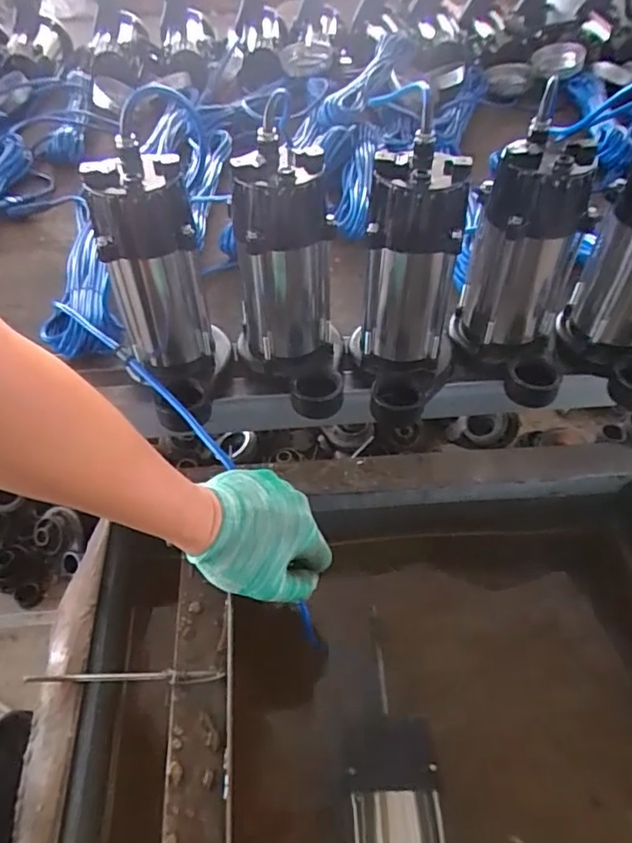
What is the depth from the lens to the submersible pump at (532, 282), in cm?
57.2
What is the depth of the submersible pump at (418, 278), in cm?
56.1
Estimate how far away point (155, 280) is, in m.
0.500
